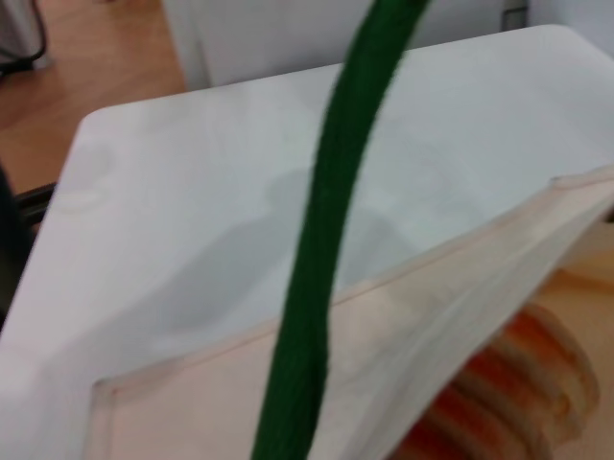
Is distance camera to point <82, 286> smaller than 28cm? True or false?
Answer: False.
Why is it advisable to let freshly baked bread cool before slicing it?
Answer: Cooling allows the crumb to set, so the bread slices cleanly instead of becoming gummy.
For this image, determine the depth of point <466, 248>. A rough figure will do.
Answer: 43cm.
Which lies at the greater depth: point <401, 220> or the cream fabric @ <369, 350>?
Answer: Point <401, 220>.
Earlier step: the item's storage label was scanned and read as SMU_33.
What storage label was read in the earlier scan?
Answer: The storage label was read as SMU_33.
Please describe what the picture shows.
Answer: The picture shows a close, slightly blurred view of a cream fabric item with a red and orange printed pattern and a green strap, in front of a white tabletop.
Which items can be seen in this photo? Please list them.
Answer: A green strap, a cream-coloured piece of fabric with a printed design, a white table and part of a brown floor are in view.
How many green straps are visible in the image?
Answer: There is one green strap visible.
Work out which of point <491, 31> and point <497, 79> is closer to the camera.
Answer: Point <497, 79>.
